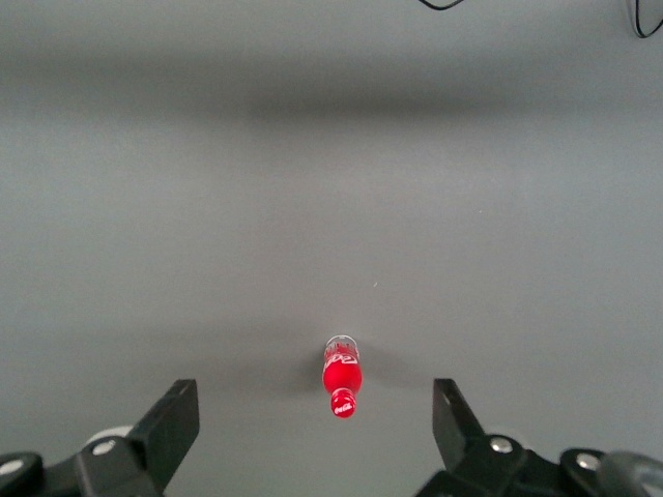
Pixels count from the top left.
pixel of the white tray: Not found.
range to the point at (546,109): 60cm.
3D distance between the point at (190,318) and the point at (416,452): 42cm.
